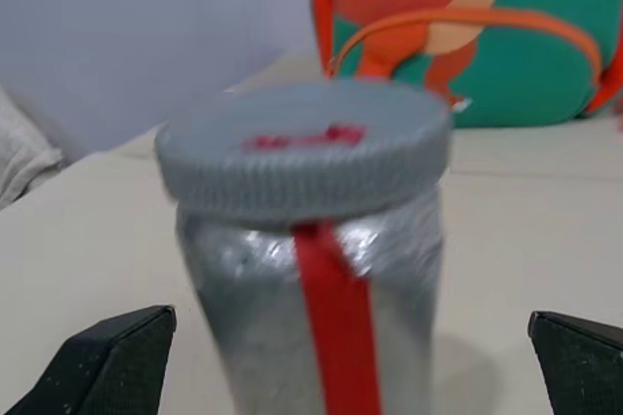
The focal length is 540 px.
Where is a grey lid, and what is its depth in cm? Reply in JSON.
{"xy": [342, 148], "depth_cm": 7.9}
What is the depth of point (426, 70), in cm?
42.6
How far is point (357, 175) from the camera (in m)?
0.079
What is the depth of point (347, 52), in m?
0.440
